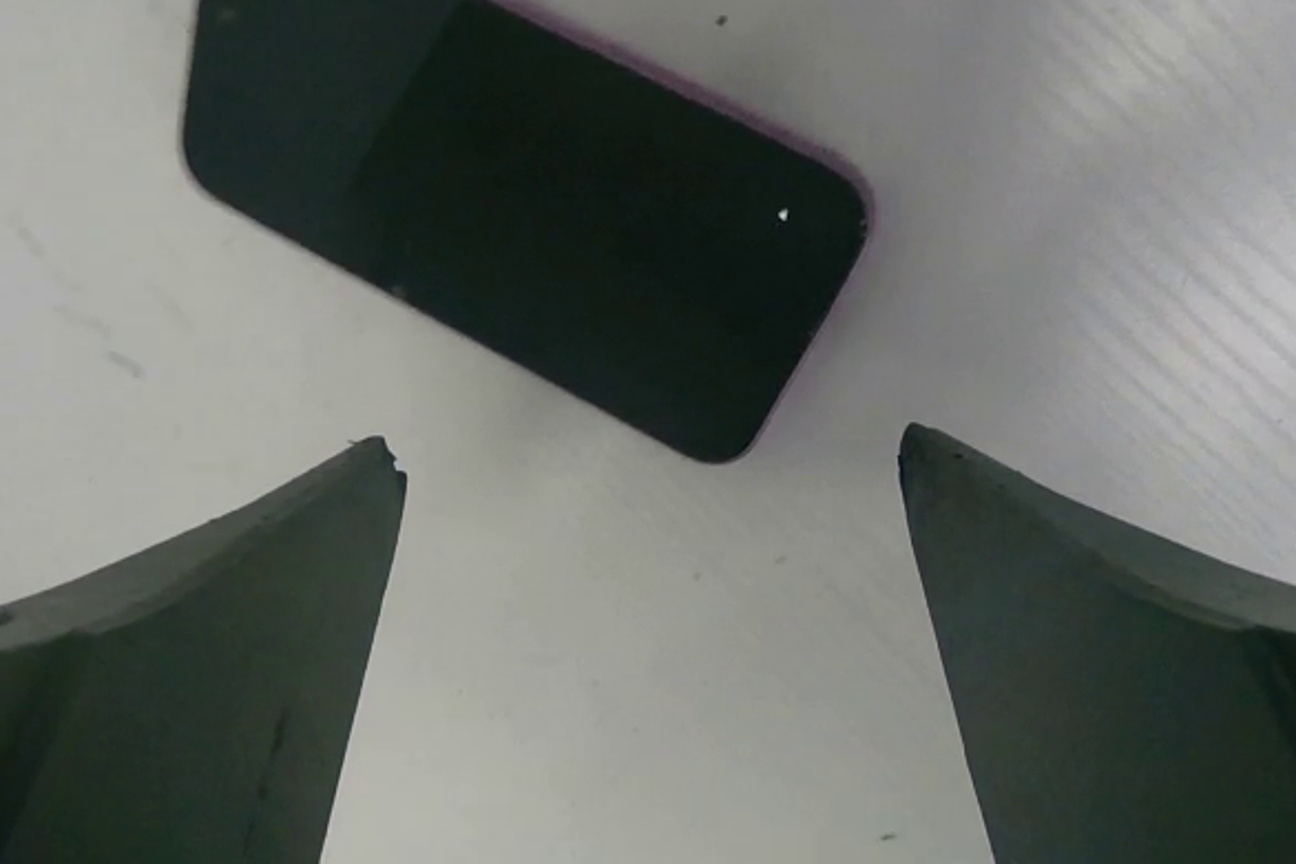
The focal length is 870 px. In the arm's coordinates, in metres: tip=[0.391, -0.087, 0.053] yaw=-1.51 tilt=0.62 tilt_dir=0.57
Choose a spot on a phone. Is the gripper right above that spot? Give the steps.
Phone: pixel (651, 255)
Spot straight below the gripper: (708, 372)
Error right in the picture ≈ -0.013 m
Error up in the picture ≈ 0.025 m
Picture right, in the arm's axes = (cos(yaw), sin(yaw)) = (cos(-1.51), sin(-1.51)) = (0.061, -0.998)
Picture up, in the arm's axes = (-sin(yaw), cos(yaw)) = (0.998, 0.061)
Move = error right × picture right + error up × picture up = -0.013 × (0.061, -0.998) + 0.025 × (0.998, 0.061) = (0.024, 0.014) m
New position = tip + move = (0.391, -0.087) + (0.024, 0.014) = (0.415, -0.073) m
Distance to move = √(0.024² + 0.014²) = 0.028 m
Lined up (within 0.02 m)? 0.028 ≥ 0.02, so no
